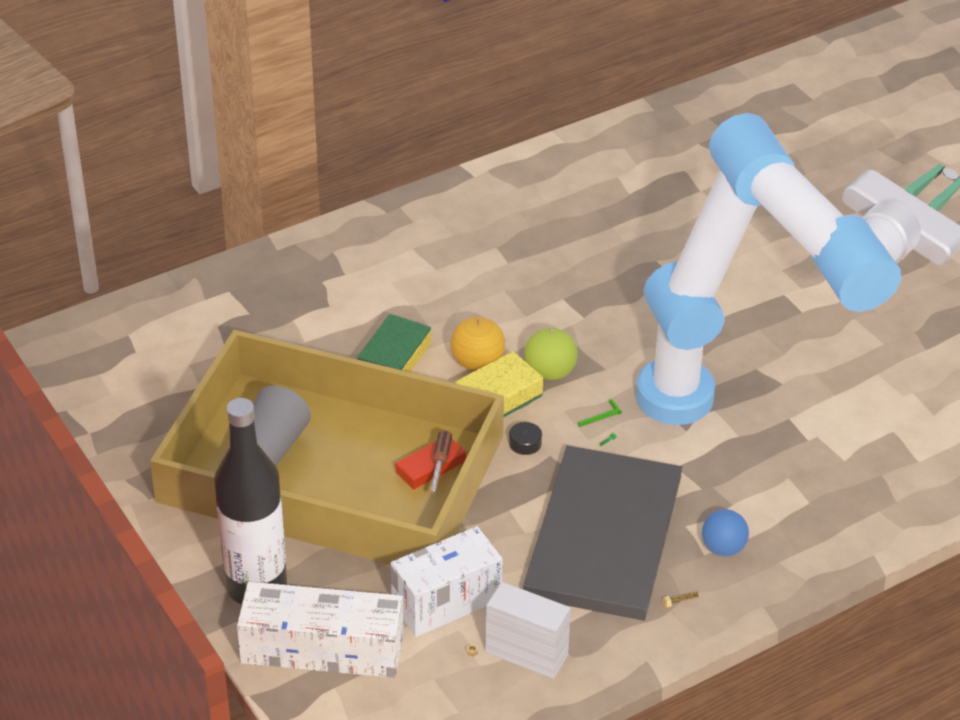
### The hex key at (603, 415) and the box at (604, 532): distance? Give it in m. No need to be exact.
It comes to 0.2 m.

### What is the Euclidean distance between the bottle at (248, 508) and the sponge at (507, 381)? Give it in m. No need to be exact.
Around 0.5 m, point to point.

